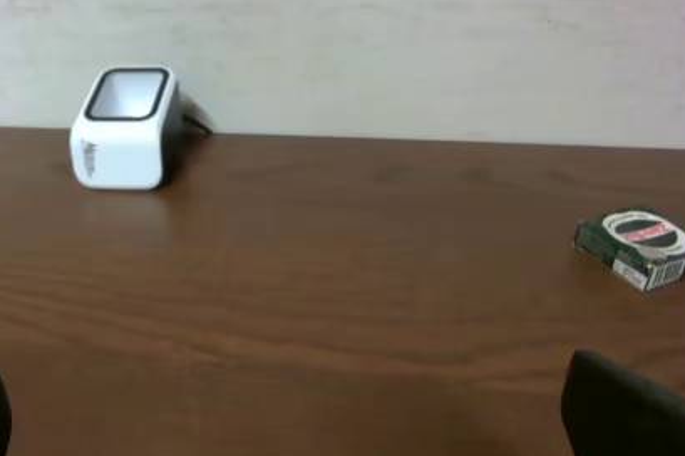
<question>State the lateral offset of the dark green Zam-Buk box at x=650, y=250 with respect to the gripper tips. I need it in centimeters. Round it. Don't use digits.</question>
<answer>Twenty-six centimetres to the right.</answer>
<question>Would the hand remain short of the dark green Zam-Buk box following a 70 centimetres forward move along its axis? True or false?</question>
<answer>False.</answer>
